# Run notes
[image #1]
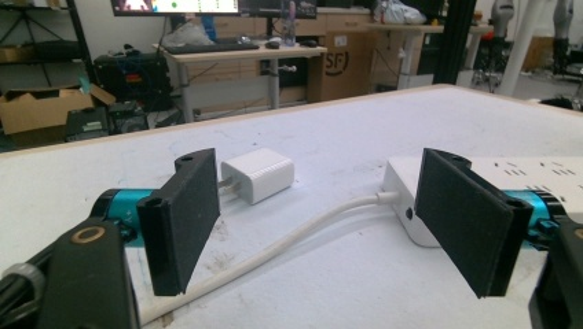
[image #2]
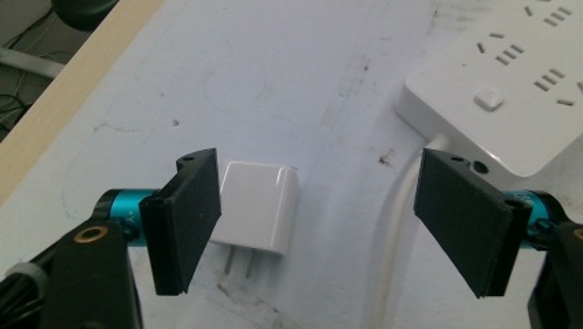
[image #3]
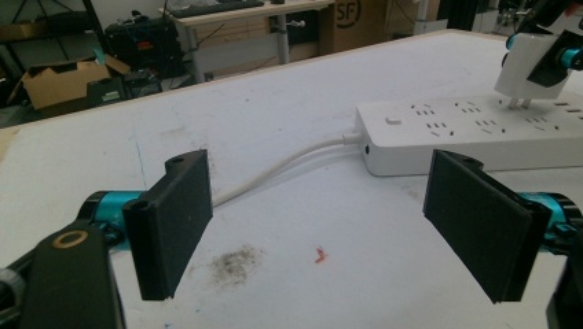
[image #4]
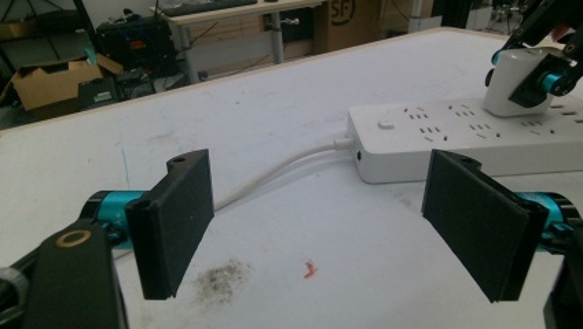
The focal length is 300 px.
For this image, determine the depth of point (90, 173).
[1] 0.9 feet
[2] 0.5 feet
1
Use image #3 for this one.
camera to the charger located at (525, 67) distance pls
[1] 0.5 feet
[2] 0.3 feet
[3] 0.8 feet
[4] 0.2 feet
3
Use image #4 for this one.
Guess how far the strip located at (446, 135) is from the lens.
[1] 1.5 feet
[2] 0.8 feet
2
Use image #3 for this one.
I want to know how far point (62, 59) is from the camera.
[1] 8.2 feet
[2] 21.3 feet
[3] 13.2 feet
1
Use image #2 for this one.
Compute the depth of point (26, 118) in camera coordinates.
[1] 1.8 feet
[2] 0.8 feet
2
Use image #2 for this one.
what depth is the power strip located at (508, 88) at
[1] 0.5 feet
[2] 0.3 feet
1
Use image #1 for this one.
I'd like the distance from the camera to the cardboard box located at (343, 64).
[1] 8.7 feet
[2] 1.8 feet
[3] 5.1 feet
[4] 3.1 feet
1
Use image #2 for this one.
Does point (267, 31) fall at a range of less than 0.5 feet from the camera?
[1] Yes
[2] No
2
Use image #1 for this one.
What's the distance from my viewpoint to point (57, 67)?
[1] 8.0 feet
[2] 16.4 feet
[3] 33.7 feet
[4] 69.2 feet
1
